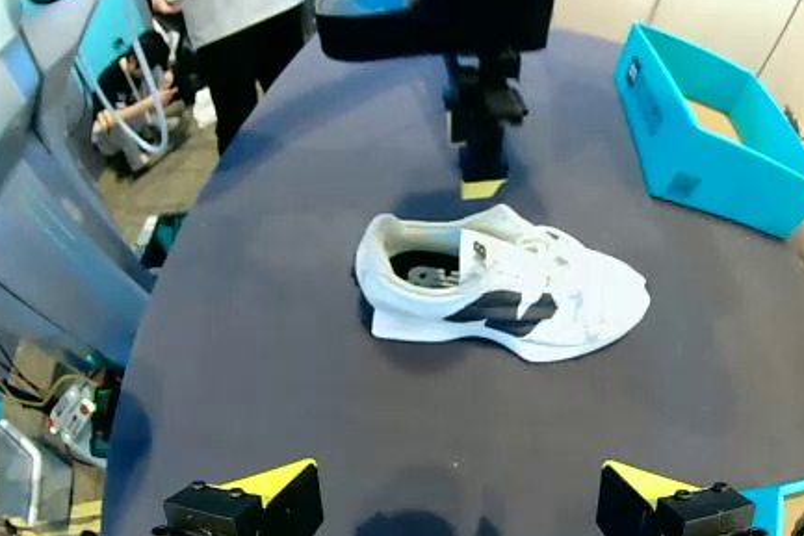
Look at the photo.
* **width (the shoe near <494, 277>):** 12.1 cm.
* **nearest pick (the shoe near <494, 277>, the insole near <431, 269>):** The shoe.
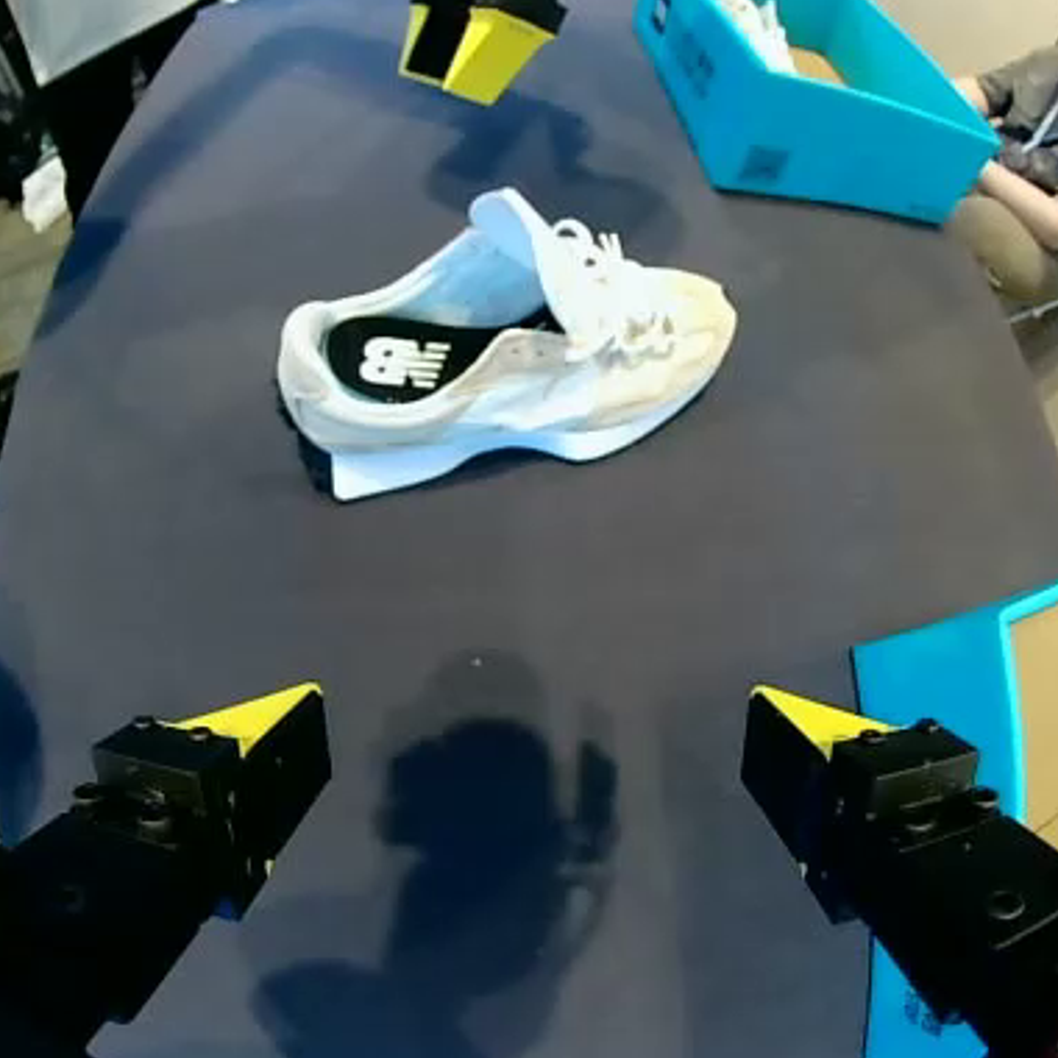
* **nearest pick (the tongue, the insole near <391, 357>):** The tongue.
